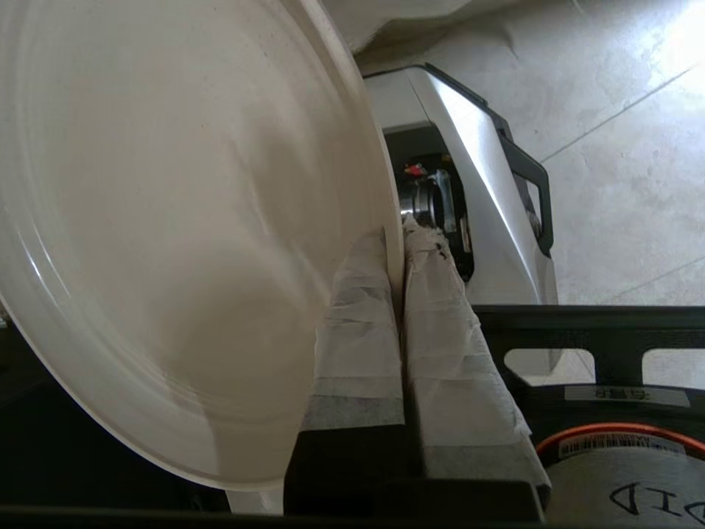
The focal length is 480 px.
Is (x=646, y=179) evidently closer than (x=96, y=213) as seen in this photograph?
No

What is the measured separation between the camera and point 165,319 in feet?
0.69

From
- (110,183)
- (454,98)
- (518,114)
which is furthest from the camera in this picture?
(518,114)

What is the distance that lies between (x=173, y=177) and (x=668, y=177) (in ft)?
3.22

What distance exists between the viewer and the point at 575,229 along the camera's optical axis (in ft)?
3.26

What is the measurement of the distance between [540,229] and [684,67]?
39.3cm

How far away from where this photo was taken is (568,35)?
87.9 cm

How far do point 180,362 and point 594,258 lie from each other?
98.5cm

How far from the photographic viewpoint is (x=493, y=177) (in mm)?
793

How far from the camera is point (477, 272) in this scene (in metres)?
0.85

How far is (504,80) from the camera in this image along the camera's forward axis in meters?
0.94

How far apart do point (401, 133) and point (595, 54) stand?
40.2 cm

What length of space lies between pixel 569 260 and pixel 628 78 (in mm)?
368

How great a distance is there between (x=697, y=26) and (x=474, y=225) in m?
0.51

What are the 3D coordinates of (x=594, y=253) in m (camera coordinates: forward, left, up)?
(0.996, -0.511, 0.022)

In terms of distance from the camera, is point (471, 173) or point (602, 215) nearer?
point (471, 173)

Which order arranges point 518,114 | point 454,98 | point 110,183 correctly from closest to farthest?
point 110,183 < point 454,98 < point 518,114

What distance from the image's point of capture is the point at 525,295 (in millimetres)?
803

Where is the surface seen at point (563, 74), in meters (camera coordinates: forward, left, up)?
(0.903, -0.404, 0.362)

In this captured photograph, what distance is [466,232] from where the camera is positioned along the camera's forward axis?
32.99 inches

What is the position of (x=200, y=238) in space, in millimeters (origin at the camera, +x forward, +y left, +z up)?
(202, 63, 11)

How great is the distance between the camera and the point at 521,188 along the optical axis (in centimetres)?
79.3
